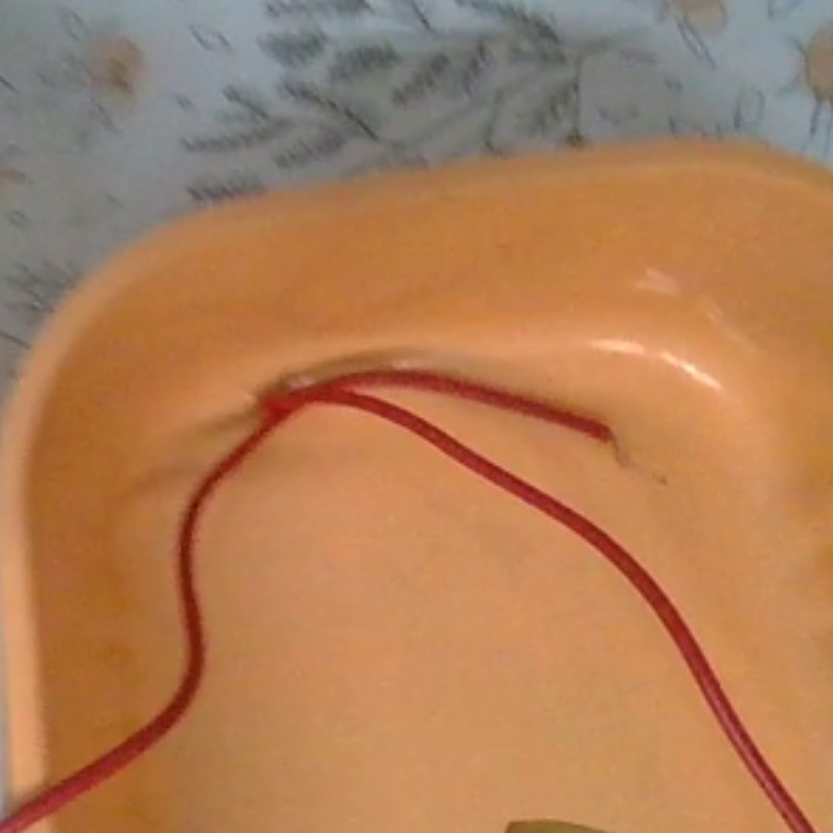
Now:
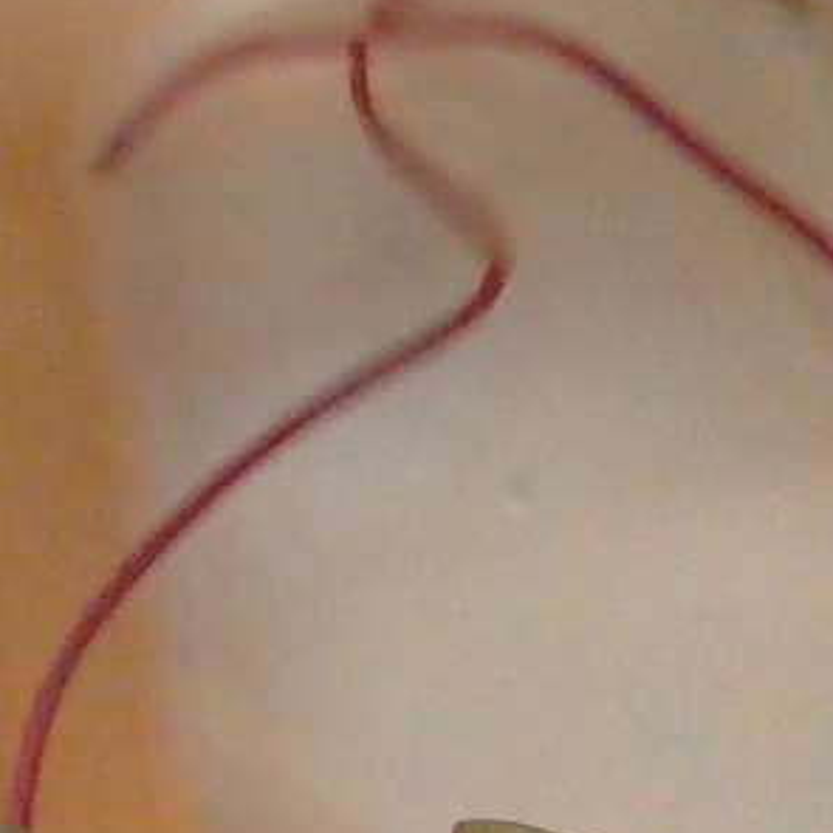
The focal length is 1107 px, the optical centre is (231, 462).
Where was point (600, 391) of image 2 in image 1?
[568, 790]
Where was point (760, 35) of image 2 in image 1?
[734, 511]
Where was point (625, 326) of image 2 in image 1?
[596, 737]
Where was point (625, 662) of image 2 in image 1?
out of view
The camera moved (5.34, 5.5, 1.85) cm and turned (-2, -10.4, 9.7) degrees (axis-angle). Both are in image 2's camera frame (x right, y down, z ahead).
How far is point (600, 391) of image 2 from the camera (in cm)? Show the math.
Same point in image 1: (568, 790)
Lens distortion: small
Without the rotation = (568, 790) rotated by (2, 10.4, -9.7) degrees = (851, 690)
Disparity in y = 690 - 391 = 299 px
Pixels from centre = 690 - 462 = 228 px
Depth = (focal length × move down - pixels from centre × move ahead) / disparity = (1107 × 5.5 - 228 × 1.85) / 299 = (6088.5 - 421.8) / 299 = 5666.7 / 299 = 19.0 cm
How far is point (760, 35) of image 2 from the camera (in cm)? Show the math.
Same point in image 1: (734, 511)
Lens distortion: small
Without the rotation = (734, 511) rotated by (2, 10.4, -9.7) degrees = (999, 363)
Disparity in y = 363 - 35 = 328 px
Pixels from centre = 363 - 462 = -99 px
Depth = (focal length × move down - pixels from centre × move ahead) / disparity = (1107 × 5.5 - (-99) × 1.85) / 328 = (6088.5 - (-183.15)) / 328 = 6271.65 / 328 = 19.1 cm
